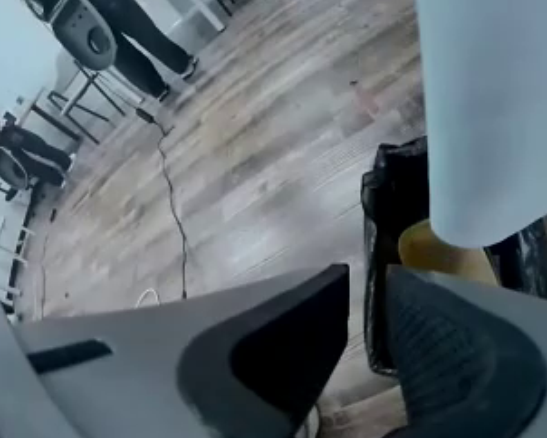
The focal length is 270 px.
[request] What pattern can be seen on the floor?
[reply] The floor has a wood-grain plank pattern.
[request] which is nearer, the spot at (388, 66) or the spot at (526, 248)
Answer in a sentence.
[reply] Between the spot at (388, 66) and the spot at (526, 248), the lens is nearest to the spot at (526, 248).
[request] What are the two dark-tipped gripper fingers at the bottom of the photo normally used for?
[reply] Gripping and picking up objects
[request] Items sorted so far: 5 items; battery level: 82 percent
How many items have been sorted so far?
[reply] 5 items
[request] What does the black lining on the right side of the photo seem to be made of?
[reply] It seems to be made of thin, crinkly plastic.
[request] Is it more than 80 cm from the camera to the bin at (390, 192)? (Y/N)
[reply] N
